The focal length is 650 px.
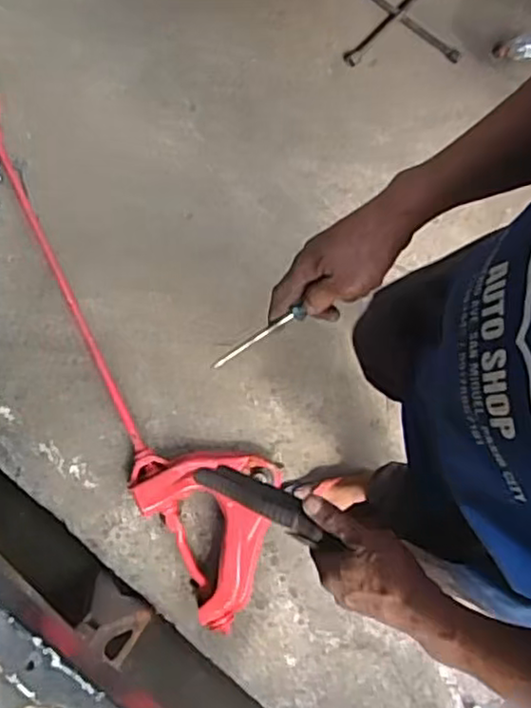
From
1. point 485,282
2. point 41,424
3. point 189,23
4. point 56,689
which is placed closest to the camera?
point 485,282

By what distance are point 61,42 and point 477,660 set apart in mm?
1545

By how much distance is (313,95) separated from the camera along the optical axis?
1.507 m

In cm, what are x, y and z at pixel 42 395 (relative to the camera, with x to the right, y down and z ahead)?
(-47.3, 8.6, 137.3)

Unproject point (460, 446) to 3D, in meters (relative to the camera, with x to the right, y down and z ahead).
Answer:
(0.126, 0.059, 0.436)

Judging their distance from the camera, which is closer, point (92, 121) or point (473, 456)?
point (473, 456)

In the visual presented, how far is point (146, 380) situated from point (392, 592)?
36.92 inches

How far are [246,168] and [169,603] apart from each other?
942 mm

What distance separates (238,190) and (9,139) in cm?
53.6

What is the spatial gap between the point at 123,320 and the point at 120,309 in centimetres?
2.5

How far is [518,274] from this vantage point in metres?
0.366

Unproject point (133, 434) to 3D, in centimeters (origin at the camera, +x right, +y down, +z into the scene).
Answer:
(-27.5, 16.5, 135.9)

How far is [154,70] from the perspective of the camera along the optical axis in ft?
4.875

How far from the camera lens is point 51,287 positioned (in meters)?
1.412

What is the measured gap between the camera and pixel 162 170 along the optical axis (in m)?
1.473

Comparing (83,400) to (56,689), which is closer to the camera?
(56,689)

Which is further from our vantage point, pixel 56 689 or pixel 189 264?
pixel 189 264

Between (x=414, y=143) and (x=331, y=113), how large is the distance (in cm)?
20.7

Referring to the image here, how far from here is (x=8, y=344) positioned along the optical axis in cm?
139.1

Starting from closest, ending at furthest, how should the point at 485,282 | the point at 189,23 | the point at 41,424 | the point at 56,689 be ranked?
the point at 485,282, the point at 56,689, the point at 41,424, the point at 189,23

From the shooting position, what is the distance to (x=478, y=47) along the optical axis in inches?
60.27

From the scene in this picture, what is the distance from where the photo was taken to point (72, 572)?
138.3 cm

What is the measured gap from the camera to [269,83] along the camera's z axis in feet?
4.955
